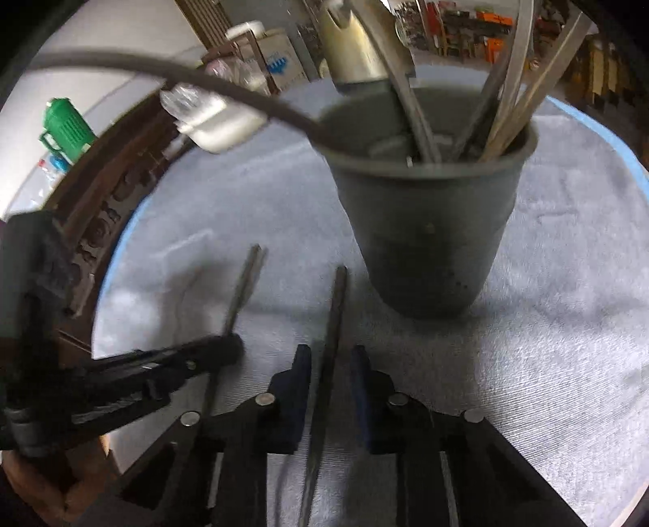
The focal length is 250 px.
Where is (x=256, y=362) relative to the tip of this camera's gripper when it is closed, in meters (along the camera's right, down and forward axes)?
(-0.047, 0.013, 0.022)

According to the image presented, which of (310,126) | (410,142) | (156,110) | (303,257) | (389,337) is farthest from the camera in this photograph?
(156,110)

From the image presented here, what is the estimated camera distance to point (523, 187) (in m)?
0.149

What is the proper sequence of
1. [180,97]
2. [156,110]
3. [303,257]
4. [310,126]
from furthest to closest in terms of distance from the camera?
[156,110] → [180,97] → [303,257] → [310,126]

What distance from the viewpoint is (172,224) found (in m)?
0.290

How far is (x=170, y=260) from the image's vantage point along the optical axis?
9.71 inches

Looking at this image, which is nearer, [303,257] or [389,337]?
[389,337]

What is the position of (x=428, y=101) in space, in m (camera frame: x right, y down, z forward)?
(0.044, -0.082, 0.082)

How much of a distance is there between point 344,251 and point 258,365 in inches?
3.77

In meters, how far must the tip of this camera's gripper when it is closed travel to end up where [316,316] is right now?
0.032

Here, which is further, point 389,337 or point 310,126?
point 389,337

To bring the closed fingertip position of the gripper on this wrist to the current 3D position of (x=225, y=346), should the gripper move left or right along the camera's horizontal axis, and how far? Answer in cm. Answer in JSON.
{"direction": "left", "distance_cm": 6.6}

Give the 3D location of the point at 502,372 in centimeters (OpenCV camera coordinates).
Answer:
(9.1, 4.5, 10.1)

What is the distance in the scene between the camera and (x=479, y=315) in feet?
0.396

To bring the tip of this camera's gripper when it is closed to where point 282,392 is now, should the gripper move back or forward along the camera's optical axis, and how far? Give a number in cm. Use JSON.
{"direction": "back", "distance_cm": 4.1}

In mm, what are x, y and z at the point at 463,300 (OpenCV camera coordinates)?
(67, 7, 111)

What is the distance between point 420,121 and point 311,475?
181 millimetres

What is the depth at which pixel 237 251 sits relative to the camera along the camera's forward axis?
0.211m

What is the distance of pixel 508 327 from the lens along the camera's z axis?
110 mm

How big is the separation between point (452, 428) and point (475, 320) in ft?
0.242

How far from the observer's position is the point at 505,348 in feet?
0.348

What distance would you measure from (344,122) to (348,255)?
97 millimetres

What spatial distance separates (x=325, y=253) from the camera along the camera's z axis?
6.97 inches

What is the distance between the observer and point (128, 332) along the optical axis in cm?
21.9

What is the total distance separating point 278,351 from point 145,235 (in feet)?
1.079

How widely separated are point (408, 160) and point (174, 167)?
0.541 meters

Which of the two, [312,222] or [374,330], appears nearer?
[374,330]
